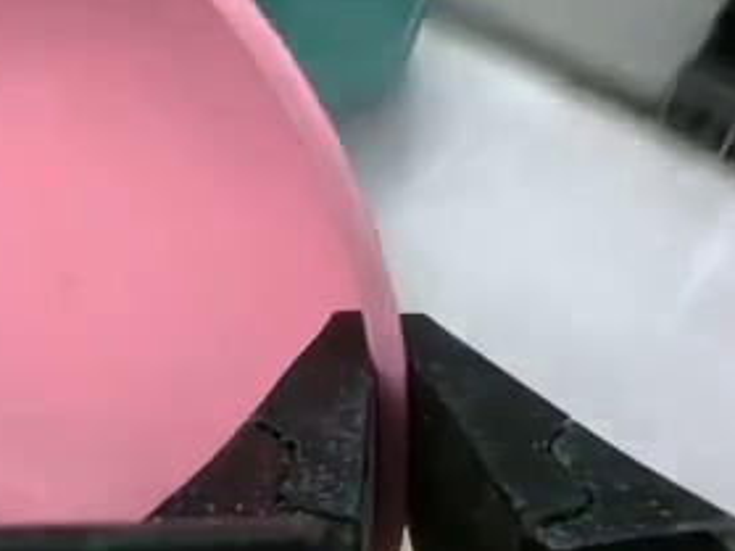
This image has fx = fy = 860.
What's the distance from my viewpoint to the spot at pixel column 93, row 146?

About 5.2 inches.

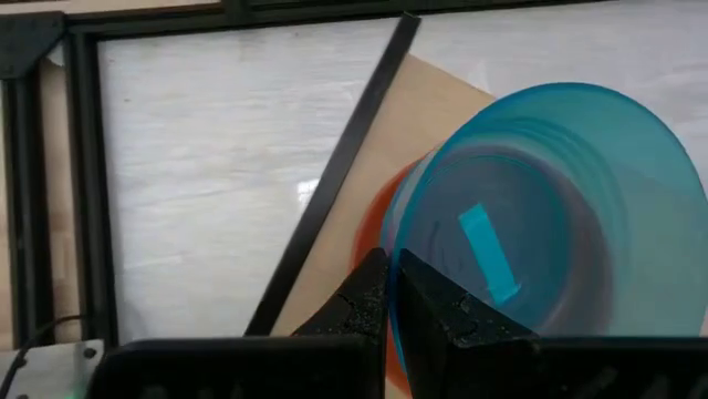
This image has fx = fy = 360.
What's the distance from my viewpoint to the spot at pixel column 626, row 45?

About 16.0 inches.

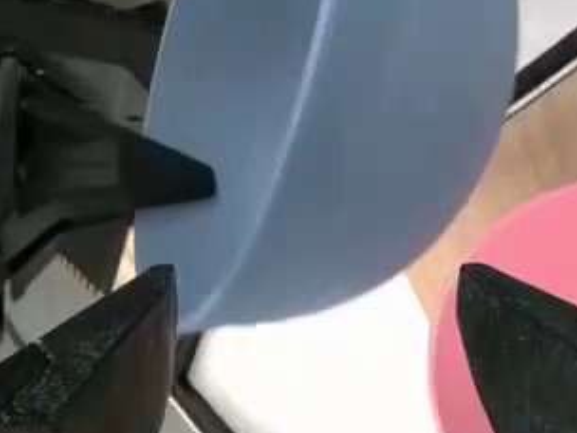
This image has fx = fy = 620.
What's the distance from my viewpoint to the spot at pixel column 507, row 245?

About 10.0 inches.

